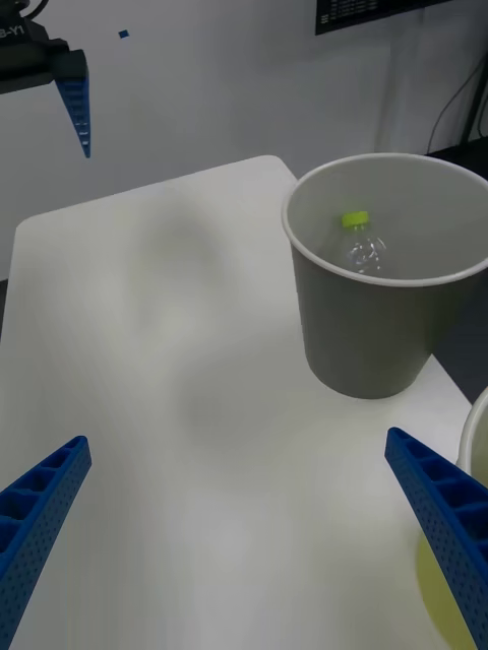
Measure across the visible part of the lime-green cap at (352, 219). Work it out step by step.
Real span: about 3.1 cm
Edges: (342, 222), (368, 216)
Span in the image = sqrt((368 - 342)^2 + (222 - 216)^2) = 27 px
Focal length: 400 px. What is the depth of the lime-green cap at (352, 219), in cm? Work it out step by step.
Depth = focal length * real span / span in the image = 400 * 3.1 / 27 = 45.9 cm
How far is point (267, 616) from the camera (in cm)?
37.6
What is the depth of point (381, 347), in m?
0.403
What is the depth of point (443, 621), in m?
0.356
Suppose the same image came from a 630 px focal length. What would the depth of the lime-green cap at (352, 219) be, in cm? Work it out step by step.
Depth = focal length * real span / span in the image = 630 * 3.1 / 27 = 72.3 cm
